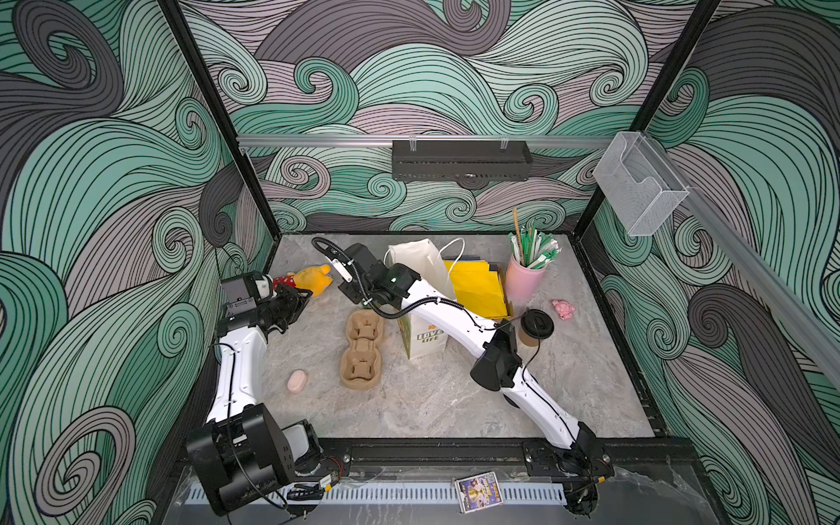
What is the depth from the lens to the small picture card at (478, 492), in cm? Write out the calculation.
True span ≈ 9.7 cm
Edge pixels: (457, 496), (500, 487)
Span in the image = sqrt((500 - 457)^2 + (496 - 487)^2) = 44 px
Focal length ≈ 320 px
Depth = focal length * true span / span in the image = 320 * 9.7 / 44 = 70.5 cm
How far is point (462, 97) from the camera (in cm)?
88.8
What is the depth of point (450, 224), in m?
1.246
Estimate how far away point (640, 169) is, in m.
0.939
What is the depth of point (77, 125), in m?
0.533
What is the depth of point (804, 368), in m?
0.554
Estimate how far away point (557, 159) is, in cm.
103.1
